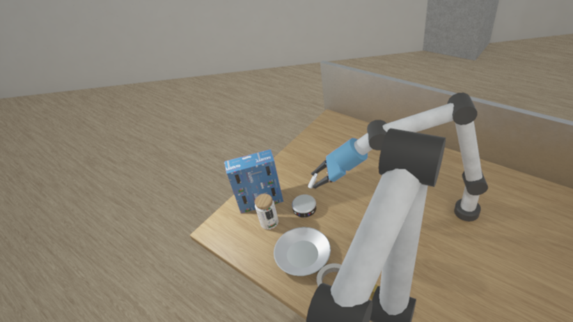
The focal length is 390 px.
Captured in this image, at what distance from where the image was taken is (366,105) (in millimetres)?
1639

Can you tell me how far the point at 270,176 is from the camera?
132.5cm

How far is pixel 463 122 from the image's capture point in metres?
0.991

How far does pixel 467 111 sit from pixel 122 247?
2216mm

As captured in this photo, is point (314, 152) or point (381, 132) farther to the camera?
point (314, 152)

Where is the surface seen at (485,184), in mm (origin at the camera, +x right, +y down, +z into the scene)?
(582, 68, 1134)

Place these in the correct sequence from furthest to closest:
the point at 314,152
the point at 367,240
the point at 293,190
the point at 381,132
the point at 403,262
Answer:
the point at 314,152 → the point at 293,190 → the point at 381,132 → the point at 403,262 → the point at 367,240

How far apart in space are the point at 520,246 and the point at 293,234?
2.262 ft

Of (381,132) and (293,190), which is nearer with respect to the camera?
(381,132)

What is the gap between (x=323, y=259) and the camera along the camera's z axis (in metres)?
1.201

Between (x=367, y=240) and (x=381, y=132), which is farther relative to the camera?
(x=381, y=132)

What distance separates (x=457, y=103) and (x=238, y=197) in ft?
2.488

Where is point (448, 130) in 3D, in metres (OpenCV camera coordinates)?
(0.609, -0.114, 1.453)

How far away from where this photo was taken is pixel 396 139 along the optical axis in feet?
2.024

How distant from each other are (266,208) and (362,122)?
673 millimetres

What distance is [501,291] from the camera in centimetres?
106.8

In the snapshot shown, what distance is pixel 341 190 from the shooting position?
1.424 metres

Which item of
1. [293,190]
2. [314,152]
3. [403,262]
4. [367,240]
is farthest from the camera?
[314,152]

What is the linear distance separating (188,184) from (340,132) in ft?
4.930

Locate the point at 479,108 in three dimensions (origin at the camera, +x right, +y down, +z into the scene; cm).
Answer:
(65.9, -18.0, 131.8)

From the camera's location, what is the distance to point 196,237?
135.9 centimetres

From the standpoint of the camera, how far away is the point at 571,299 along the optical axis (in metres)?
1.025

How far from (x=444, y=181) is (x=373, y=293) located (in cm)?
54.0
